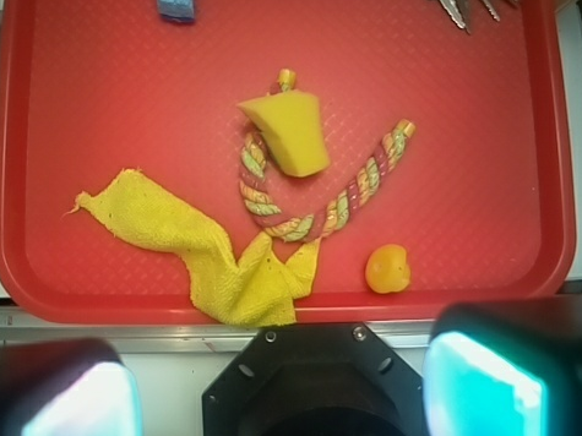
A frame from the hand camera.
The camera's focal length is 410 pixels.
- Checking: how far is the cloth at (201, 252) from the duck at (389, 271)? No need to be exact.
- about 13 centimetres
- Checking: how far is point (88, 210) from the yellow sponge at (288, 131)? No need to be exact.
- about 15 centimetres
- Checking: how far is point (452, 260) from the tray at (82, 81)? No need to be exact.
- about 30 centimetres
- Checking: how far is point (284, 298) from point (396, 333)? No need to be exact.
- about 9 centimetres
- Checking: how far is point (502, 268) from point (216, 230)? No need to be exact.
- about 21 centimetres
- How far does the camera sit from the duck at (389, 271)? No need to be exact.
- about 27 centimetres
